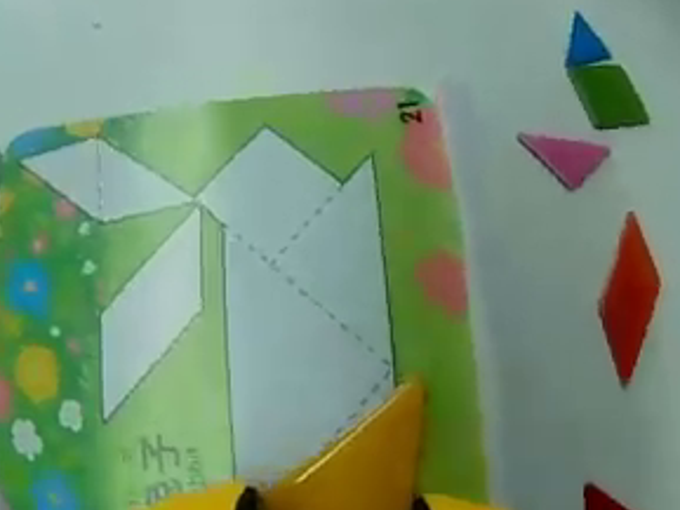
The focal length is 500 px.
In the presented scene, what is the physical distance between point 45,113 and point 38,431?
14.3 cm

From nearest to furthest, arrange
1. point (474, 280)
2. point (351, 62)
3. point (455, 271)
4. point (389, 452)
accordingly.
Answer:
point (389, 452), point (455, 271), point (474, 280), point (351, 62)

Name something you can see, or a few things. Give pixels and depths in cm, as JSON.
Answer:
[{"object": "orange triangle", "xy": [354, 508], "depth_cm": 11.8}, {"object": "pattern sheet", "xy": [60, 372], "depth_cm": 13.5}]

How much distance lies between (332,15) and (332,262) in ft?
0.404

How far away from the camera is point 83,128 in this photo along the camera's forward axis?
0.537 feet

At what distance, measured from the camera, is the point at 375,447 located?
4.95 inches

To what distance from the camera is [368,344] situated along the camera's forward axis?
0.139m

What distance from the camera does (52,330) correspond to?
13.9cm

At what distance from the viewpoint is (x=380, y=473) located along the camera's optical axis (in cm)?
12.1

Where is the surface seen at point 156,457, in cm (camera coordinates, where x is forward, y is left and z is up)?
(12.9, 5.3, -5.9)

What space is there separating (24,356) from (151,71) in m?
0.131

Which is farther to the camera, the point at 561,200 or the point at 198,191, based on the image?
the point at 561,200

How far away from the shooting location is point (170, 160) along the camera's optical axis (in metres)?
0.158

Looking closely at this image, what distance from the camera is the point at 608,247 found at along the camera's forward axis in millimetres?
169

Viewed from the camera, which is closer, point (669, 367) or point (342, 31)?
point (669, 367)

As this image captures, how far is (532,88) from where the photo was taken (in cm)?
19.0

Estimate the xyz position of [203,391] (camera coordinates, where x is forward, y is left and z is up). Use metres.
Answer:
(0.135, 0.039, -0.039)

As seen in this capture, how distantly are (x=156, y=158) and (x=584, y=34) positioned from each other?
198 millimetres
